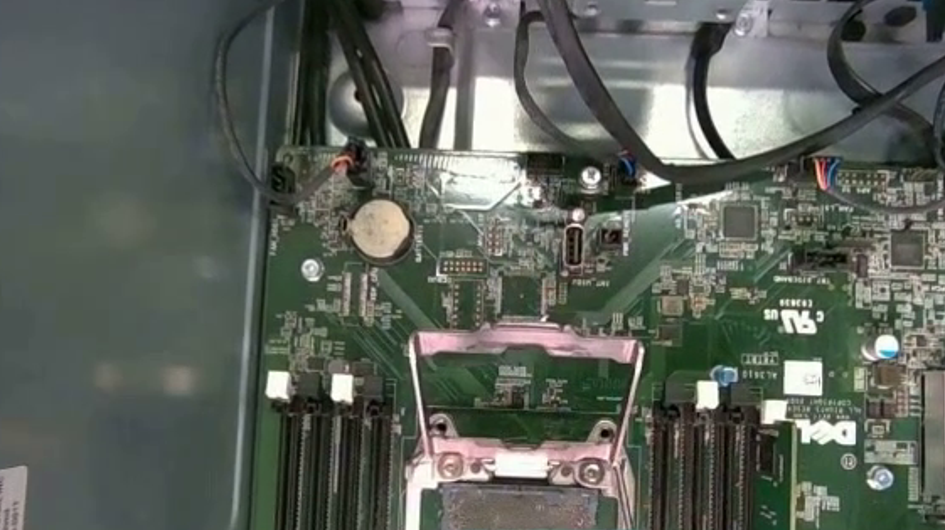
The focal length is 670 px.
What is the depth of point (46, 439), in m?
0.130
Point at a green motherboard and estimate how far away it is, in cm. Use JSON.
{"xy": [736, 344], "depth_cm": 22.7}
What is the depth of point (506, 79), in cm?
24.8
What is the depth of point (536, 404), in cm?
22.6
